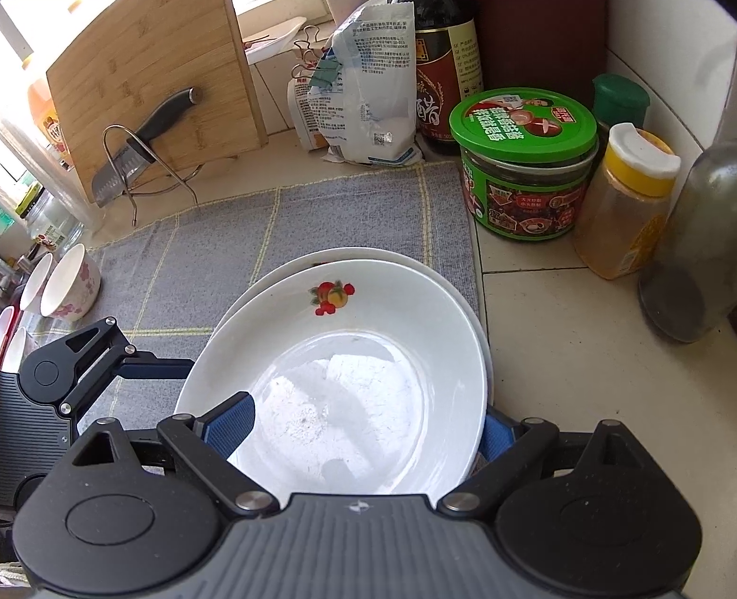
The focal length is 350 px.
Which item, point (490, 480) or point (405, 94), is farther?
point (405, 94)

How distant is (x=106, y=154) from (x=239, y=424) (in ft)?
1.472

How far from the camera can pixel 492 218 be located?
0.233 metres

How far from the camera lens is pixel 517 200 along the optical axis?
7.99 inches

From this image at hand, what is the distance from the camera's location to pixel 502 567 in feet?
0.125

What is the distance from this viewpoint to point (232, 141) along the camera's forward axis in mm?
306

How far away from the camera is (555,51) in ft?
0.638

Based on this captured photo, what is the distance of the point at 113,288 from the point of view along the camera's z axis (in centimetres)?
35.6

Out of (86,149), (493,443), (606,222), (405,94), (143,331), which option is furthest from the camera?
(86,149)

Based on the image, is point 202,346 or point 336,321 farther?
point 202,346

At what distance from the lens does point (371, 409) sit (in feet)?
0.553

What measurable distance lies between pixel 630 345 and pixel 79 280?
53.9cm

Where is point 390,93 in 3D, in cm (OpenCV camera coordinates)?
(1.9, -16.5, 24.6)

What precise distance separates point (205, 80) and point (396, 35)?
18.8 cm

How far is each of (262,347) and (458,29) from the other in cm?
26.0

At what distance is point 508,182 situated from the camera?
195 mm

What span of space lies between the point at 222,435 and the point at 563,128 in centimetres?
24.1

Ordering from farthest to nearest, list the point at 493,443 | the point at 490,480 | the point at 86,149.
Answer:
the point at 86,149, the point at 493,443, the point at 490,480

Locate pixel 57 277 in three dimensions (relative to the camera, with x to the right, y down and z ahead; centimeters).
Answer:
(-43.9, -3.8, 35.2)

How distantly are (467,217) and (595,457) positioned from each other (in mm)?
222

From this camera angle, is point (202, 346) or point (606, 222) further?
point (202, 346)

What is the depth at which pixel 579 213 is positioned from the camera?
8.38 inches

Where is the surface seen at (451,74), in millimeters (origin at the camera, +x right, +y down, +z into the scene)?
(65, -175, 228)
